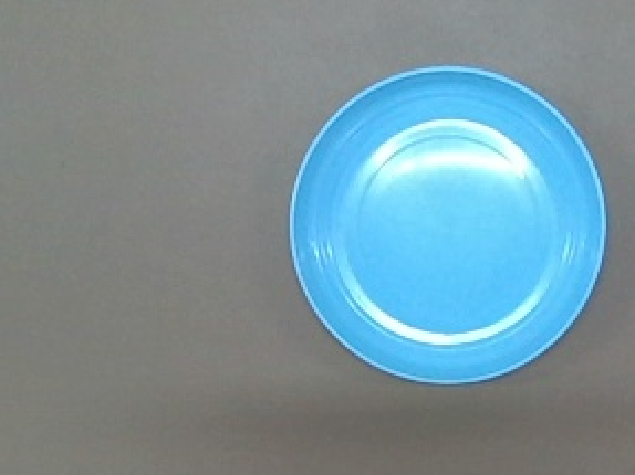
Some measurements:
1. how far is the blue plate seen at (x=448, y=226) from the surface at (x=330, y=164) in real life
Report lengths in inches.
approximately 3.3 inches
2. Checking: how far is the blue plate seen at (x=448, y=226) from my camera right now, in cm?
approximately 55.1 centimeters
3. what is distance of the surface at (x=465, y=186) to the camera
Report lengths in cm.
approximately 54.9 centimeters
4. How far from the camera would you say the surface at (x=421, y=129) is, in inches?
approximately 21.7 inches
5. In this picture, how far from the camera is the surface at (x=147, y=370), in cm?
approximately 58.9 centimeters
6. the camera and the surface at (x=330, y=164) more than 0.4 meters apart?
yes
